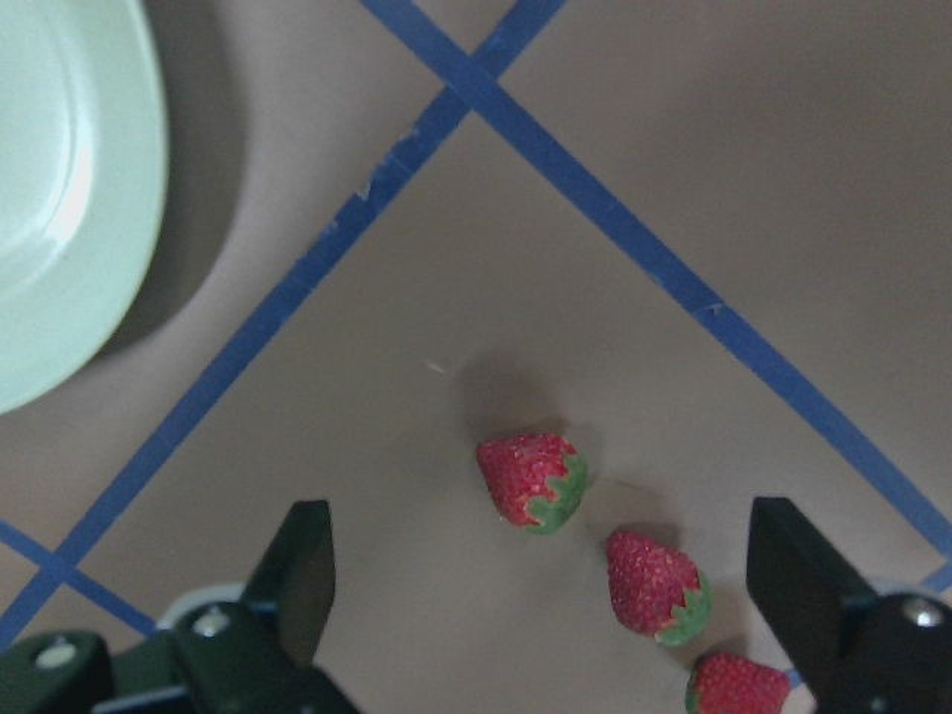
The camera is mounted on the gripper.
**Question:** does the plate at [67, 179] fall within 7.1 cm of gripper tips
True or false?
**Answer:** false

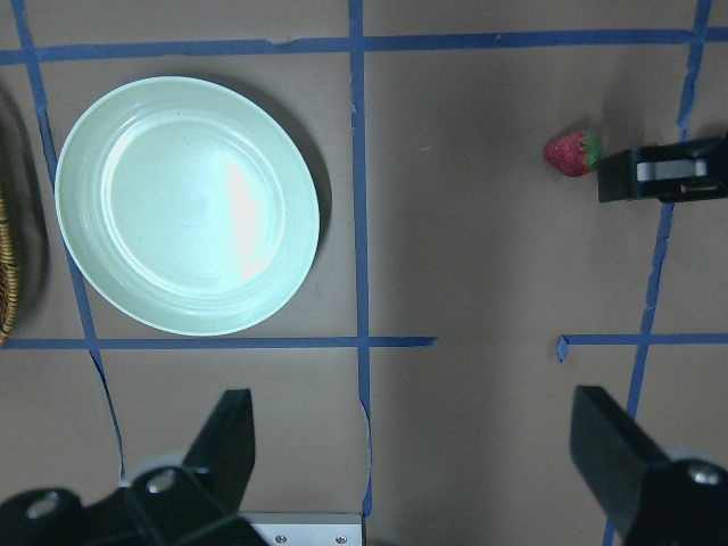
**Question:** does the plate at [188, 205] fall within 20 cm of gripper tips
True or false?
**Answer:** false

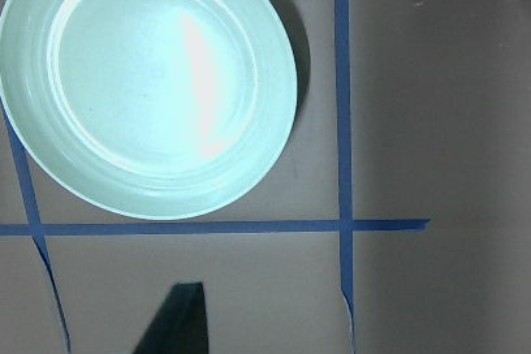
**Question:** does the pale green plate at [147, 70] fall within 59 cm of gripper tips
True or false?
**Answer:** true

